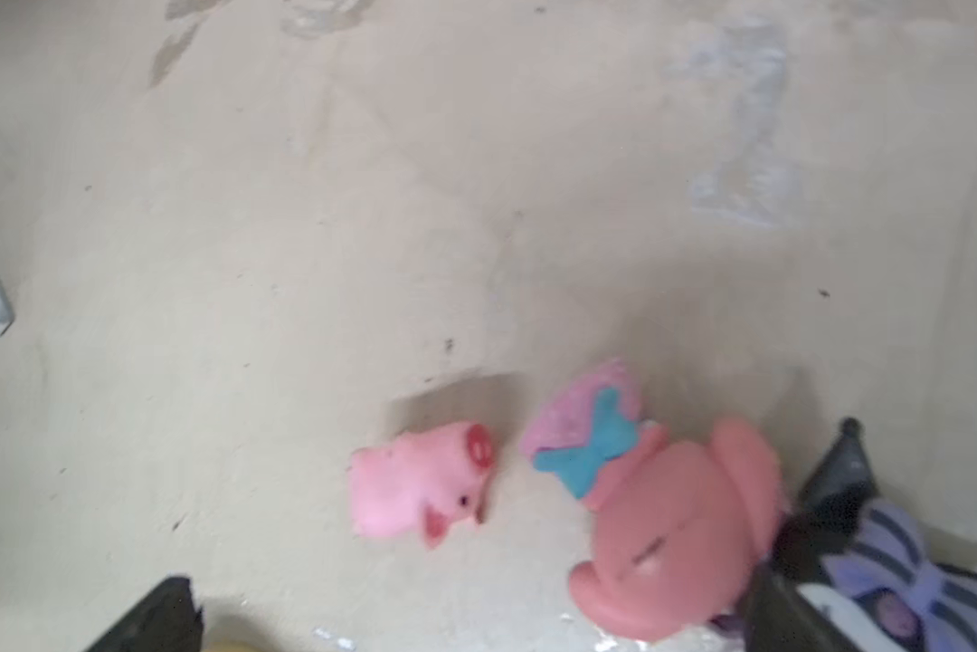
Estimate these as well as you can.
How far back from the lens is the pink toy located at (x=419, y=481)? ~17.1 cm.
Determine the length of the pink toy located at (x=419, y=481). ~4.3 cm.
